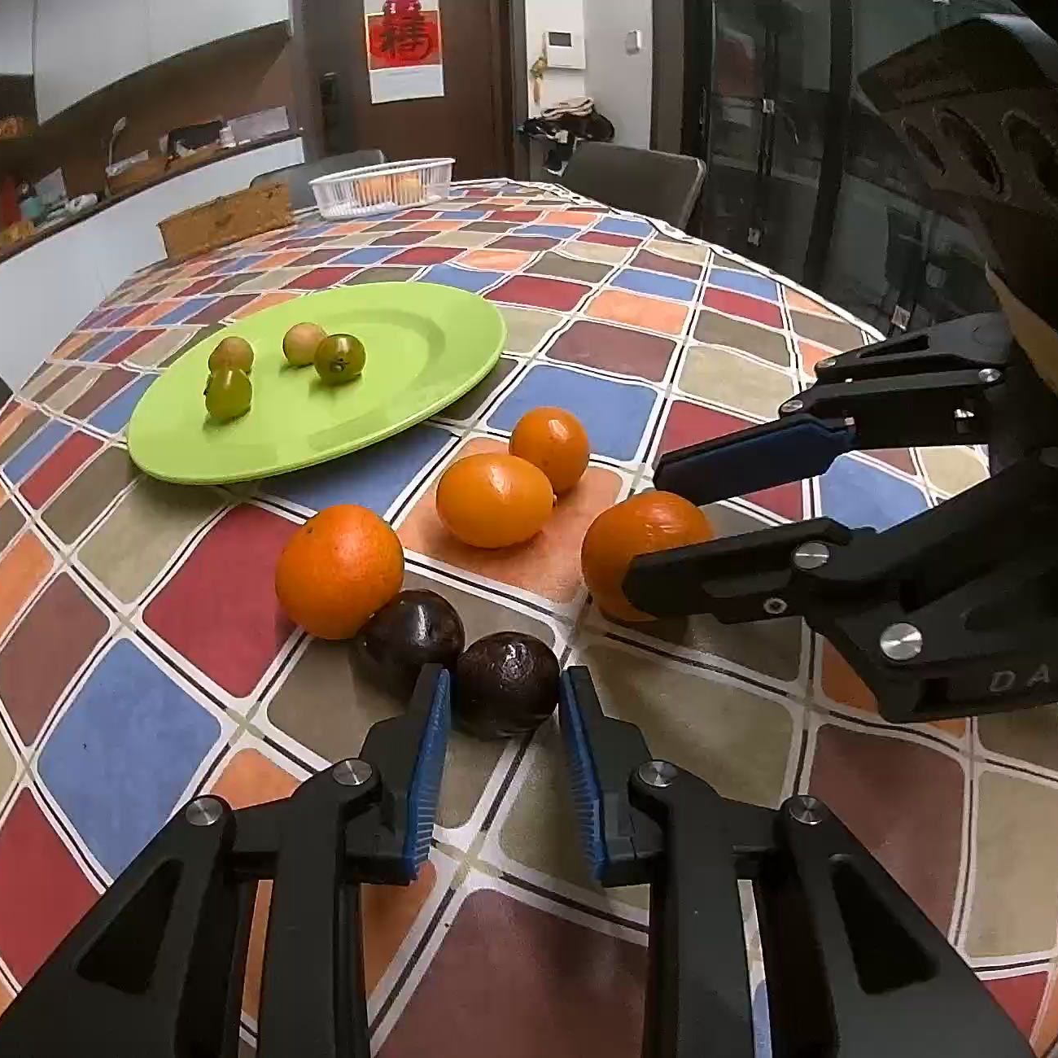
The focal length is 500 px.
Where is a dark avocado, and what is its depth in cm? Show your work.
Location: (507, 677)
Endpoints: (505, 632), (505, 736)
Apparent size = 736 - 632 = 104 px
Physical size ~ 2.6 cm
Depth = focal length * physical size / apparent size = 500 * 2.6 / 104 = 12.5 cm
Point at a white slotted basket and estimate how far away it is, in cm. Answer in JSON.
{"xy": [398, 185], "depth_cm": 61.8}
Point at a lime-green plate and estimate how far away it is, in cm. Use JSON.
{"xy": [430, 339], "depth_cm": 27.0}
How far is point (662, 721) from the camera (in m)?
0.128
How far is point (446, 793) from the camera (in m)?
0.118
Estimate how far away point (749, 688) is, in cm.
13.3
